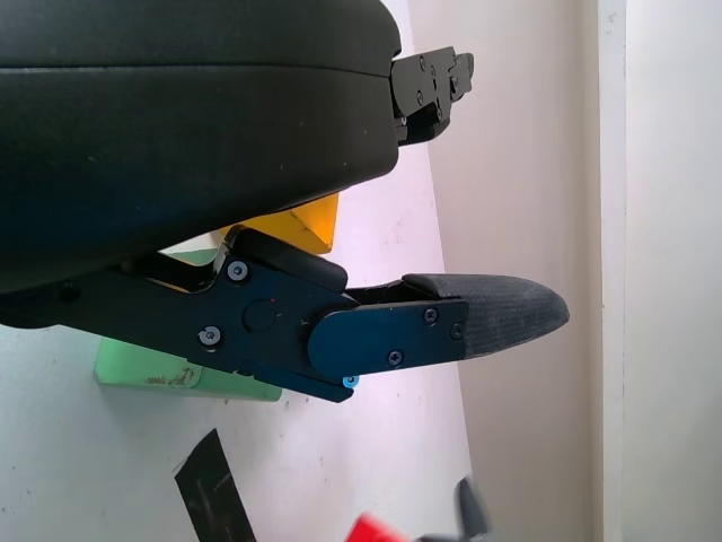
From where this photo was taken, how far away is the spot at pixel column 149, row 466? Report lengths in m.
about 0.159 metres
At what distance from the camera does the spot at pixel column 47, row 439 appear? Report lengths in m.
about 0.129 metres
Calculate the distance from the spot at pixel column 47, row 439 to the spot at pixel column 220, row 442. Report lengths in m.
about 0.078 metres
